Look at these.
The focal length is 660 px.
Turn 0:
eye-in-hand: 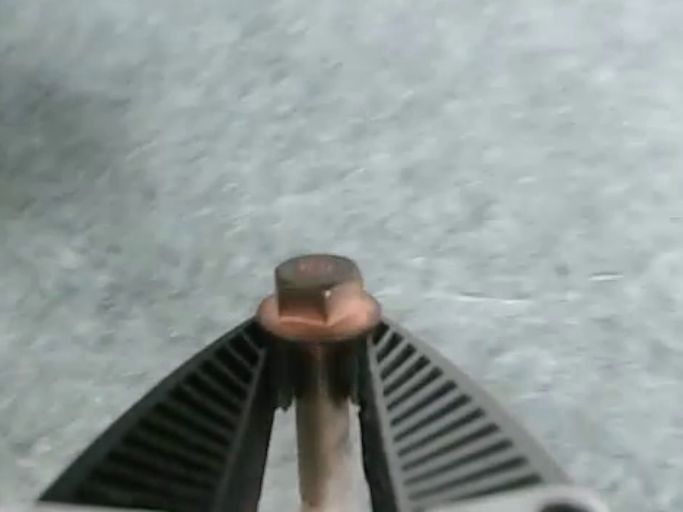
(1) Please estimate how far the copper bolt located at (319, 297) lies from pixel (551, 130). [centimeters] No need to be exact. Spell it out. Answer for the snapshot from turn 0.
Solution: Twenty-one centimetres
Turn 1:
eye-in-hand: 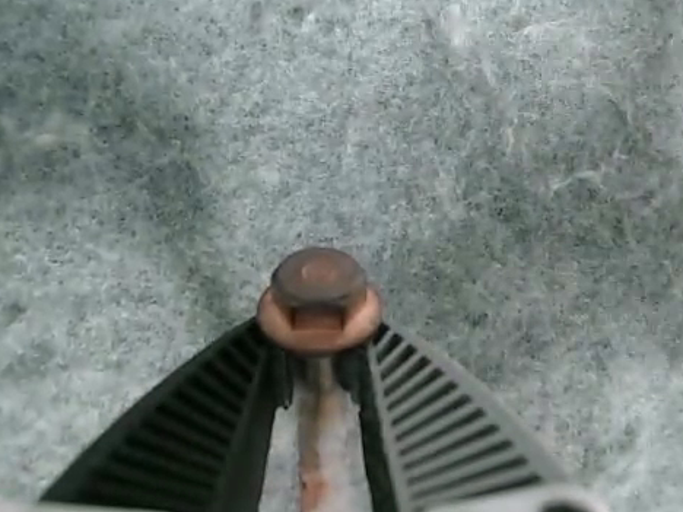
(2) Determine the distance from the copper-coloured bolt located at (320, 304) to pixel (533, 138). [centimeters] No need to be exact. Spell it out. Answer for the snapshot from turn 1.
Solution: Eleven centimetres
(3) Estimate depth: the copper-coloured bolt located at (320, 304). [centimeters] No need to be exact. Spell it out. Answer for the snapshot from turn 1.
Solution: Eleven centimetres
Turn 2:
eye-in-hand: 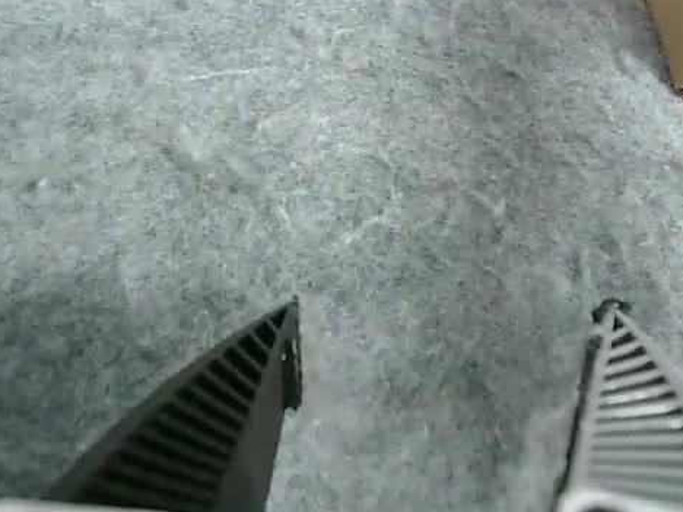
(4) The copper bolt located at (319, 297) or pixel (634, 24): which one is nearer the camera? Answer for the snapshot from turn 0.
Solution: The copper bolt located at (319, 297)
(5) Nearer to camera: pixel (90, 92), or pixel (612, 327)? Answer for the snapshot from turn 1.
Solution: Pixel (90, 92)
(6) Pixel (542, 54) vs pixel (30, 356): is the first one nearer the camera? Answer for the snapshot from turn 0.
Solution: No
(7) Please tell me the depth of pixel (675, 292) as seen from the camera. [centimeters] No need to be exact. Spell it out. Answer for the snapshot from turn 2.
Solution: Twenty-four centimetres
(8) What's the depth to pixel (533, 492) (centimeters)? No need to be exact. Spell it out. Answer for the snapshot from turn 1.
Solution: Eight centimetres
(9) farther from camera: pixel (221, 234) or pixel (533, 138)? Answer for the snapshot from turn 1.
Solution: Pixel (533, 138)
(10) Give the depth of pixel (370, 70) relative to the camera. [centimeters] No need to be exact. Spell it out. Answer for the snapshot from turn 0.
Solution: Twenty-seven centimetres
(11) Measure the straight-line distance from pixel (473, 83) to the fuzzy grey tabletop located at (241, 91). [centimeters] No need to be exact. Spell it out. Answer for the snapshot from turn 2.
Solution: Nine centimetres
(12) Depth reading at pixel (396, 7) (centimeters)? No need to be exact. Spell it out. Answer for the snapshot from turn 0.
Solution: Twenty-eight centimetres
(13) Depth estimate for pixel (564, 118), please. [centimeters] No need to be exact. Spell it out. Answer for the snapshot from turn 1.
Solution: Twenty centimetres
